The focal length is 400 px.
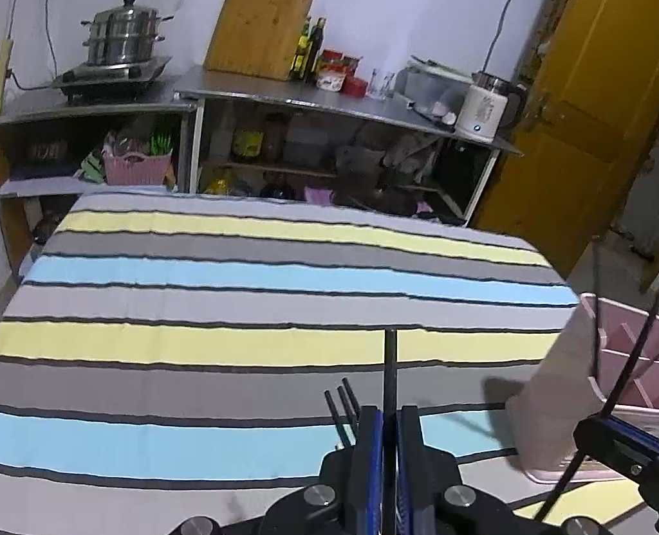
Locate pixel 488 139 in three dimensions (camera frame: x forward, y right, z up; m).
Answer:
(1.251, 0.534, 0.460)

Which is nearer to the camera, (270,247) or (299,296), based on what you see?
(299,296)

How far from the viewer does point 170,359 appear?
1.024ft

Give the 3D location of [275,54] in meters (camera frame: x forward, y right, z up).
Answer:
(1.309, -0.223, 0.789)

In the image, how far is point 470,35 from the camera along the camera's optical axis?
1421mm

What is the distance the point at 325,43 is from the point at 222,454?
1517 mm

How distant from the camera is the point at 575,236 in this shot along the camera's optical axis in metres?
1.781

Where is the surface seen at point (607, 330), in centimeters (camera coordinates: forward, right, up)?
(28.9, 24.9, -5.2)

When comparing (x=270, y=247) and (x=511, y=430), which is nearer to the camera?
(x=511, y=430)

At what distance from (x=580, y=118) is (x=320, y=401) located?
1657 mm

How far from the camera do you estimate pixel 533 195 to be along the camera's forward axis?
1558 mm

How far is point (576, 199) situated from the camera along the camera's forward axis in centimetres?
162.7

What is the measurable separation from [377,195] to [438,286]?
0.954 meters

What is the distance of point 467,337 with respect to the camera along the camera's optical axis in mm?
412

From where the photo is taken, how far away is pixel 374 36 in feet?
4.563

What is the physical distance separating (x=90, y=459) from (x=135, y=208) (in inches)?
13.96

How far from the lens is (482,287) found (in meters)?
0.507

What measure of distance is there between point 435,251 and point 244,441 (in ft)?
1.294

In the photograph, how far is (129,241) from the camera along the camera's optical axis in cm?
43.1

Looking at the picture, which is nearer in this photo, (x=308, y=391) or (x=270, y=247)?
(x=308, y=391)

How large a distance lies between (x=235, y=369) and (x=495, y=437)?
23.7 cm

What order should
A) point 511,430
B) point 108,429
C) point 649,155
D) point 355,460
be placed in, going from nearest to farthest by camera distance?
point 355,460
point 108,429
point 511,430
point 649,155

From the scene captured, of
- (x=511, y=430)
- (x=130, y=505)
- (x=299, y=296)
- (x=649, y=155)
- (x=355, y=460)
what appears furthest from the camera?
(x=649, y=155)
